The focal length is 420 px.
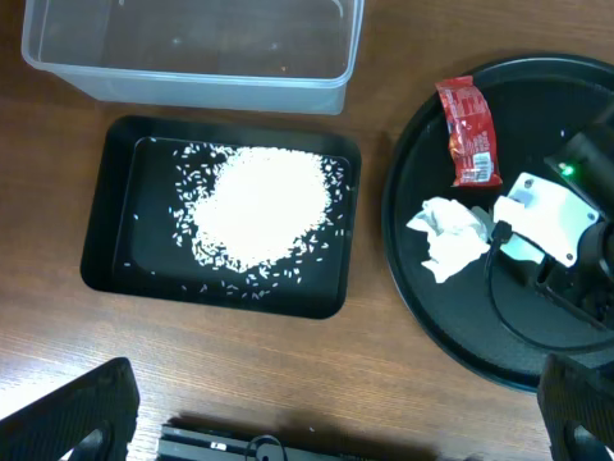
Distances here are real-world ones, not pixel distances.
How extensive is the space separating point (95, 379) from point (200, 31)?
0.504 meters

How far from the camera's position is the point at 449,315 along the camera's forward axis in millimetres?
425

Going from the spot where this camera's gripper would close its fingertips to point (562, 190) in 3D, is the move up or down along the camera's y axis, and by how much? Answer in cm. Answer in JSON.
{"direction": "up", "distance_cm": 6.7}

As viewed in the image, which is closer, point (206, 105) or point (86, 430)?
point (86, 430)

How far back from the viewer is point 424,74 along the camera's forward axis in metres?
0.468

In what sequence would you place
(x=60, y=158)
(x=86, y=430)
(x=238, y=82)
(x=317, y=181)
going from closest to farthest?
(x=86, y=430) → (x=238, y=82) → (x=317, y=181) → (x=60, y=158)

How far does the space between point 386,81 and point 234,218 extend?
0.232m

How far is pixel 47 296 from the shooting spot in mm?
476

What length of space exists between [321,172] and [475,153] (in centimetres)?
16.4

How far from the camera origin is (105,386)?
3.42 inches

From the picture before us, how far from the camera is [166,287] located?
0.463m

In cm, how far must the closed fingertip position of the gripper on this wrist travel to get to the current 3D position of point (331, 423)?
36.8

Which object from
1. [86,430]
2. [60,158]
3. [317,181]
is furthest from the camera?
[60,158]

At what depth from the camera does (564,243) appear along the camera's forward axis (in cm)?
31.1

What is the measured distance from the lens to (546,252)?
1.066 feet

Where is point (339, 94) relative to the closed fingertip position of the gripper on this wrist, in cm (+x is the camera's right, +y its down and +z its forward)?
(2.5, -16.6, 30.8)

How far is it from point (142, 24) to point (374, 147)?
1.041 feet

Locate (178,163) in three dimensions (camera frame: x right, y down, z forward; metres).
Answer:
(-0.143, -0.075, 0.480)

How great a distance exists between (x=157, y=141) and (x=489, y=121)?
365 millimetres

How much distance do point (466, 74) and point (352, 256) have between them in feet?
0.786

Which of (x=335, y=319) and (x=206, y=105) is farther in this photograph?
(x=206, y=105)

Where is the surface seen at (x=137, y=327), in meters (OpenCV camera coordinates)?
(-0.180, 0.104, 0.460)

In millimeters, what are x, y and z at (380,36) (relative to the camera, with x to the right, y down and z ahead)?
(87, -228, 481)

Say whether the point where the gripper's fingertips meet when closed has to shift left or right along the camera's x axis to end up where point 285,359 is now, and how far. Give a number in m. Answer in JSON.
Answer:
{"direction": "left", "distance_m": 0.028}

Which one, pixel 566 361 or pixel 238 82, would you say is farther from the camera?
pixel 238 82

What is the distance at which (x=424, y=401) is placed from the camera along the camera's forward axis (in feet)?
1.366

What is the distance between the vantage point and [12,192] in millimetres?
499
